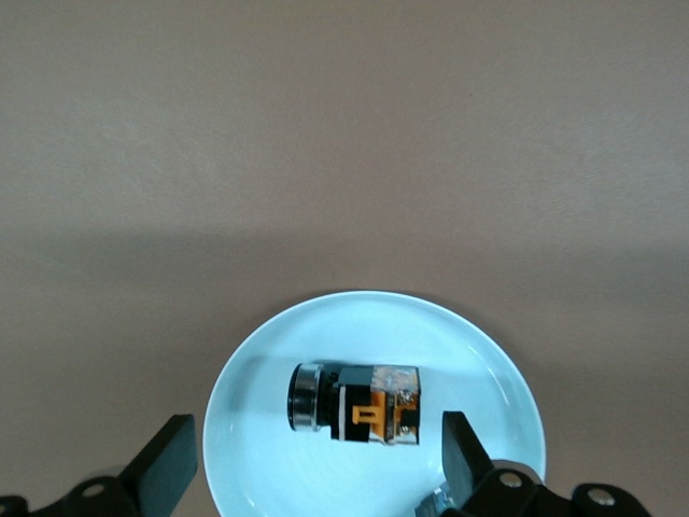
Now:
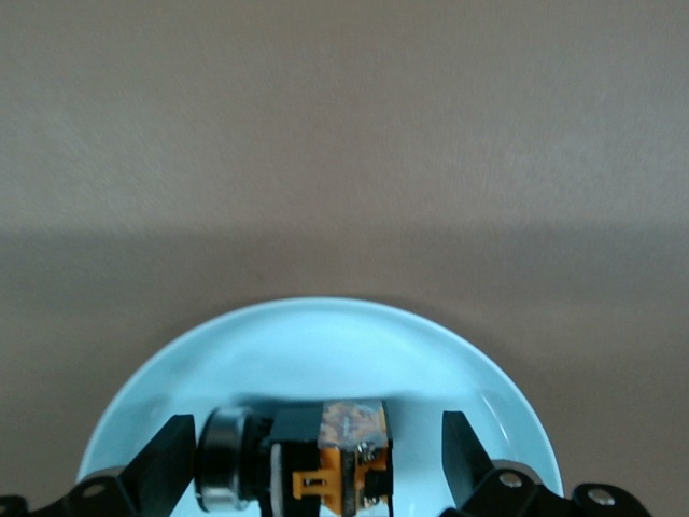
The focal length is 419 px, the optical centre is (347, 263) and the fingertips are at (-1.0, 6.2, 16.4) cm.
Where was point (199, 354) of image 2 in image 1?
[288, 327]
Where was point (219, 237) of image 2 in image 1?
[304, 244]
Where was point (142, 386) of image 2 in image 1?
[249, 347]
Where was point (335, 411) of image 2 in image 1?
[382, 372]
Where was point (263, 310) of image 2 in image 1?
[333, 298]
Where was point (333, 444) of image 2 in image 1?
[380, 389]
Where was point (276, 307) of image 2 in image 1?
[343, 296]
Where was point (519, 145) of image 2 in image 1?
[526, 189]
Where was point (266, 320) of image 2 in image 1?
[336, 305]
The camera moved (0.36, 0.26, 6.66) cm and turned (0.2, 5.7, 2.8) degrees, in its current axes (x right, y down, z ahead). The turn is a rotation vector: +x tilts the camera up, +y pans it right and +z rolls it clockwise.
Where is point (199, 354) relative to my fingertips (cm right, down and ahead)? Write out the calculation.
Match in image 1: (288, 327)
Lens distortion: small
Corrected for the turn = (288, 327) rotated by (-0.2, -5.7, -2.8) degrees = (248, 334)
Parallax in x = 248 - 199 = 49 px
Pixels from centre = 248 - 347 = -99 px
Depth = (focal length * move right - pixels from centre * move ahead) / parallax = (419 * 0.36 - (-99) * 6.66) / 49 = (150.84 - (-659.34)) / 49 = 810.18 / 49 = 16.5 cm
Right of the camera = (x - centre x) * depth / focal length = (199 - 347) * 16.5 / 419 = -5.8 cm
Down from the camera = (y - centre y) * depth / focal length = (354 - 263) * 16.5 / 419 = 3.6 cm
From the fingertips = (right, down, depth) - fingertips = (-5.8, 3.6, 16.5) - (-1.0, 6.2, 16.4) = (-4.8, -2.6, 0.1) cm
Is that point where the fingertips would close? no
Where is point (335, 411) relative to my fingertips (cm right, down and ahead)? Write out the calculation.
Match in image 1: (382, 372)
Lens distortion: small
Corrected for the turn = (382, 372) rotated by (-0.2, -5.7, -2.8) degrees = (346, 372)
Parallax in y = 372 - 411 = -39 px
Pixels from centre = 372 - 263 = 109 px
Depth = (focal length * move down - pixels from centre * move ahead) / parallax = (419 * 0.26 - 109 * 6.66) / (-39) = (108.94 - 725.94) / (-39) = -617 / (-39) = 15.8 cm
Right of the camera = (x - centre x) * depth / focal length = (335 - 347) * 15.8 / 419 = -0.5 cm
Down from the camera = (y - centre y) * depth / focal length = (411 - 263) * 15.8 / 419 = 5.6 cm
From the fingertips = (right, down, depth) - fingertips = (-0.5, 5.6, 15.8) - (-1.0, 6.2, 16.4) = (0.5, -0.6, -0.6) cm
Is that point where the fingertips would close? yes
